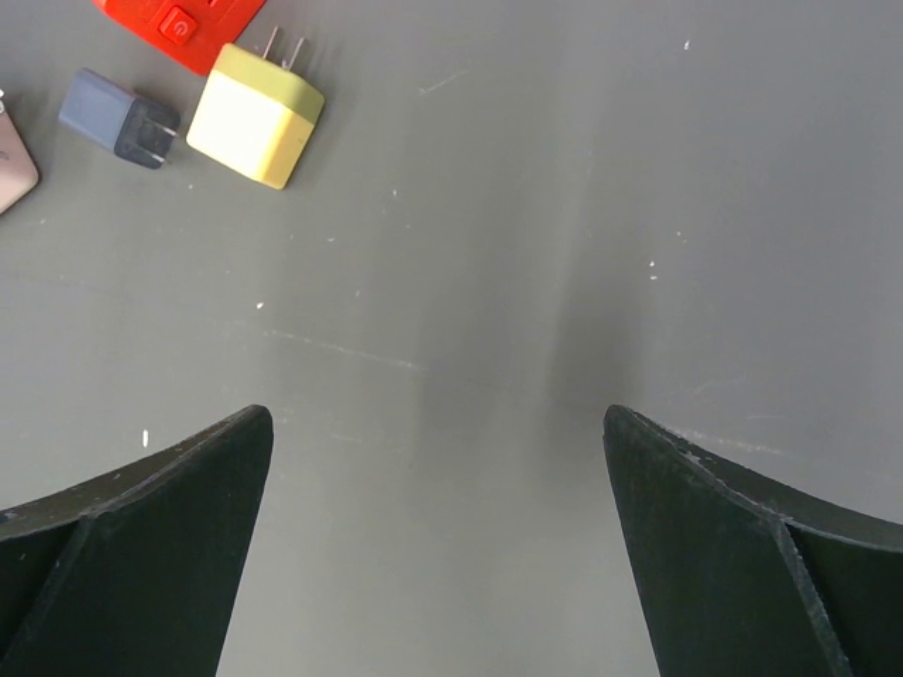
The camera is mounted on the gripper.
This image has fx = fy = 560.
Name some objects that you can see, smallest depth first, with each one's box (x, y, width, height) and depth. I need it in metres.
- yellow charger plug: [186, 27, 139, 162], 0.222 m
- pink plastic object: [0, 99, 40, 115], 0.266 m

